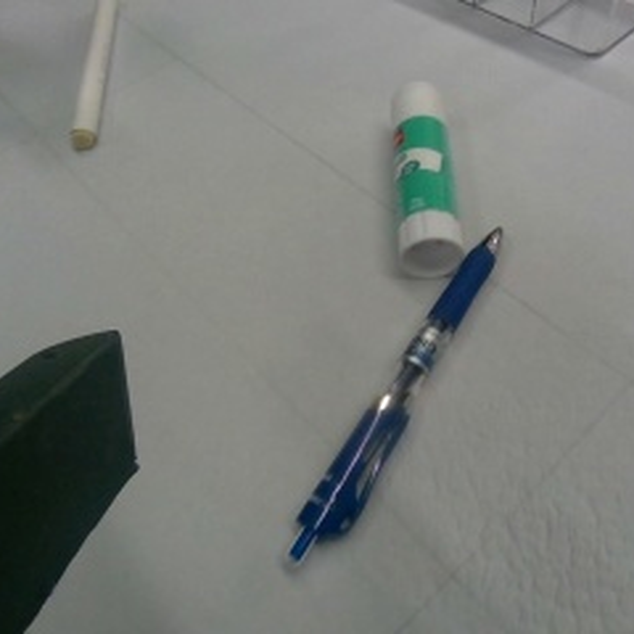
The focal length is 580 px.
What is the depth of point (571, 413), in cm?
19.7
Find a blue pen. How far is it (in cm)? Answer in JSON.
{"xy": [397, 397], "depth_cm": 19.7}
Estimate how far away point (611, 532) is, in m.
0.17
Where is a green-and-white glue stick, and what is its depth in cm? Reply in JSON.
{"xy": [423, 180], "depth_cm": 23.1}
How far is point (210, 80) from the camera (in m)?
0.32
